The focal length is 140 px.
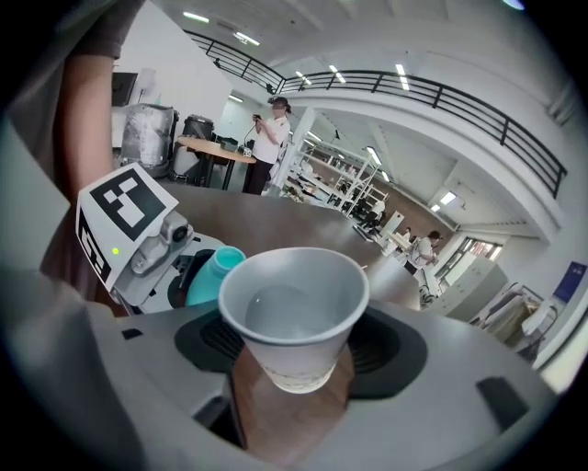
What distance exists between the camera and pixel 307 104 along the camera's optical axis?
3.00 meters

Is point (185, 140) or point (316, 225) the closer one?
point (316, 225)

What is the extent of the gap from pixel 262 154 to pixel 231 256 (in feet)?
6.36

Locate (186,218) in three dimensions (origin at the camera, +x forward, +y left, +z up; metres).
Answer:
(0.295, 0.274, 0.029)

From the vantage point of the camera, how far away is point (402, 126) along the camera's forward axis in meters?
1.61

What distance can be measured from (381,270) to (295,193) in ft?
12.02

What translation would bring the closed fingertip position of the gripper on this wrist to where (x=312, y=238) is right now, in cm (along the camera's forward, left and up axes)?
(40.1, -7.0, 2.2)

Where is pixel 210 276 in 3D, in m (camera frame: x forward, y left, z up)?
(0.096, 0.067, -0.036)

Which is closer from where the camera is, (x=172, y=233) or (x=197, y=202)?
(x=172, y=233)

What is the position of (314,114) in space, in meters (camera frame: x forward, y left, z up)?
(3.049, -0.500, 3.089)

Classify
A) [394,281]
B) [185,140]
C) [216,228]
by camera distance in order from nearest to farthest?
[216,228] < [394,281] < [185,140]

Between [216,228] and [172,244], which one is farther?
[216,228]

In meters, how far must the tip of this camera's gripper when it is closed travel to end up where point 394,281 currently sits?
0.65

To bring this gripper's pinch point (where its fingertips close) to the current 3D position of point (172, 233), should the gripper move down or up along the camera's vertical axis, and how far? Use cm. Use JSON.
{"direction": "up", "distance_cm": 5.0}

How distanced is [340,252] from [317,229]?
14.3 centimetres

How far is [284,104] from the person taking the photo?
140.2 centimetres

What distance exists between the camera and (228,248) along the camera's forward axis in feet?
0.34

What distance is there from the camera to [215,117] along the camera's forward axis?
2.50 m

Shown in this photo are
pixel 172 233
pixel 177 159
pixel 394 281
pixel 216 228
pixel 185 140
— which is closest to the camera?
pixel 172 233

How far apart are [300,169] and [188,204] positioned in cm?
353.1

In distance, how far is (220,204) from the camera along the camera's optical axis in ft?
1.35

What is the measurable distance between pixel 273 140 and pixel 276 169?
0.50 m

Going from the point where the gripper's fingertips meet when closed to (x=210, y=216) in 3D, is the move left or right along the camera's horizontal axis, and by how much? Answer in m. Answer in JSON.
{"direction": "left", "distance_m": 0.227}

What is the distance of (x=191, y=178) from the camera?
1898 millimetres

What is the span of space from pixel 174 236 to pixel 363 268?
56.1 cm

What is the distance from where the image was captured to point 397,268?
2.253 ft

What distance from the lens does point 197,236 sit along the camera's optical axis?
15.2cm
